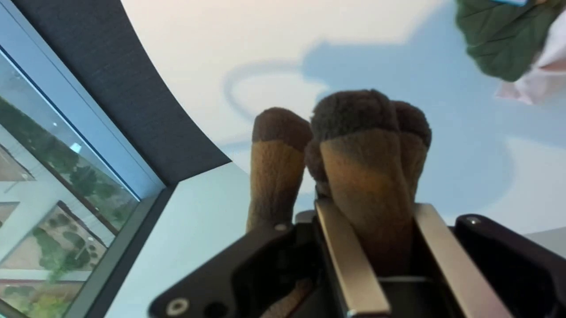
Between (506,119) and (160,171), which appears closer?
(506,119)

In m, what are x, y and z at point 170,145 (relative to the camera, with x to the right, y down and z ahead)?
(-0.597, -0.081, 1.687)

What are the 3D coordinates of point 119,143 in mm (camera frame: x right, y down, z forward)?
(-855, -90, 1675)

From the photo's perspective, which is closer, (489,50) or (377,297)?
(377,297)

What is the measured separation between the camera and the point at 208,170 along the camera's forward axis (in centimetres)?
176.0

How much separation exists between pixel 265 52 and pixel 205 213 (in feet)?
3.723

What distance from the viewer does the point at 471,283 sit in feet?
0.269

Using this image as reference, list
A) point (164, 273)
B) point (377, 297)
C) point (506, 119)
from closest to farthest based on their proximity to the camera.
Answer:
1. point (377, 297)
2. point (506, 119)
3. point (164, 273)

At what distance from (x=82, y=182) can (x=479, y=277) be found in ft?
6.828

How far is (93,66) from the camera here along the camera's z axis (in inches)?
57.60

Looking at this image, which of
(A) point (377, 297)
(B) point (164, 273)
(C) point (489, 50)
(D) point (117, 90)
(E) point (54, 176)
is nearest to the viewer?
(A) point (377, 297)

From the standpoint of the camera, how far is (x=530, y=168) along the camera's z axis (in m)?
0.460

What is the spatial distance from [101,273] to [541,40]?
161.9 centimetres

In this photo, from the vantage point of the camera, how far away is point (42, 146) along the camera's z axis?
1.686 m

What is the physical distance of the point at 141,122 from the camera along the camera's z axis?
5.304 ft

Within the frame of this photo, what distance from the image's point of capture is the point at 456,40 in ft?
1.196

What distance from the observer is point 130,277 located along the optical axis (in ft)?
4.191

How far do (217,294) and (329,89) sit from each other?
0.358m

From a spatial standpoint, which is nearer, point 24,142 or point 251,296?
point 251,296

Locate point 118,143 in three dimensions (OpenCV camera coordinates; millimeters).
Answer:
(-859, -88, 1679)

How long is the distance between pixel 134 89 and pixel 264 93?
51.61 inches

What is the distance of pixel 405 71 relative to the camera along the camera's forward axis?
0.391 metres

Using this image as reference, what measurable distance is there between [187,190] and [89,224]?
0.632 meters
